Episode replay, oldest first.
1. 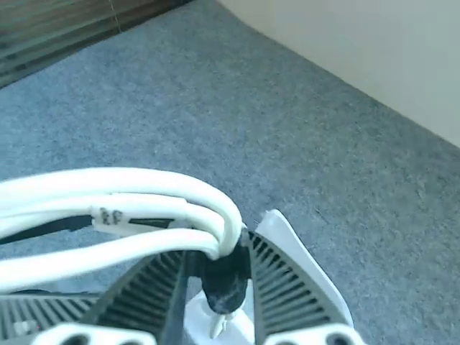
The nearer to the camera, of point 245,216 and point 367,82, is point 245,216.
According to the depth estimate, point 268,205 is 40.4cm from the camera.
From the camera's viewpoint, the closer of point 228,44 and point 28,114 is point 28,114.
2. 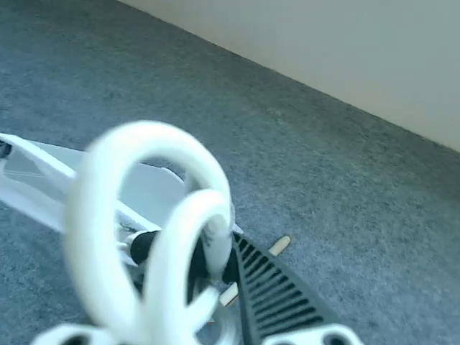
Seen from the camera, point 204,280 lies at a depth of 11.6cm.
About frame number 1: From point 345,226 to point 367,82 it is 24.9cm.
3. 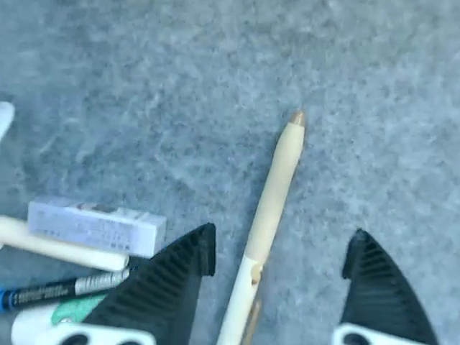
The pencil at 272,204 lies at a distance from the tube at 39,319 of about 12.7cm.
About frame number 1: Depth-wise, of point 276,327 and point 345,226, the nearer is point 276,327.
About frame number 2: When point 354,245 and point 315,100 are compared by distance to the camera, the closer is point 354,245.
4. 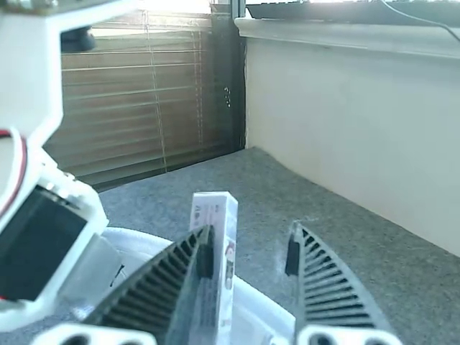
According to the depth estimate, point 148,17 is 51.6cm from the camera.
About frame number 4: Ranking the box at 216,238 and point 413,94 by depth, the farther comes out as point 413,94.
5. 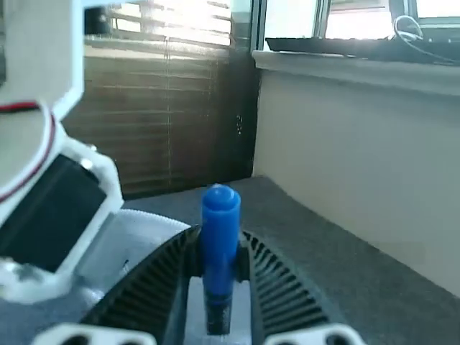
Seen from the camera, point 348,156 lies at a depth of 49.9cm.
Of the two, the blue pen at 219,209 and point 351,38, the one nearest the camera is the blue pen at 219,209.
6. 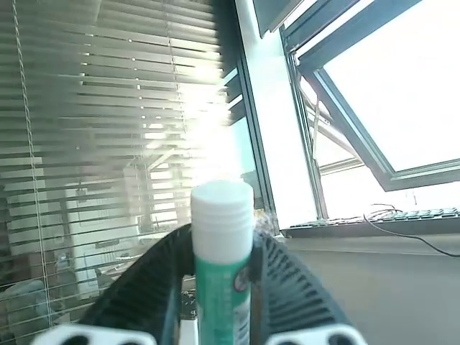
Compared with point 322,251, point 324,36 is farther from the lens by 24.4cm.
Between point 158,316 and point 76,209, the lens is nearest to point 158,316.
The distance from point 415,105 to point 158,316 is 88.2cm.
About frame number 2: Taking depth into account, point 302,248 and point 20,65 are 43.0cm apart.
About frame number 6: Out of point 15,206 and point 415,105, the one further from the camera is point 415,105.
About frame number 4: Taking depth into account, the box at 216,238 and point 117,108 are 49.3cm apart.
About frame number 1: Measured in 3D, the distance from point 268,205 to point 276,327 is 32.4cm.
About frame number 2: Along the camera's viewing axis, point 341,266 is 34.2cm out.
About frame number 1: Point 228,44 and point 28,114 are 35.2cm apart.
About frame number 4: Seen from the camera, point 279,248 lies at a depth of 40.2cm.
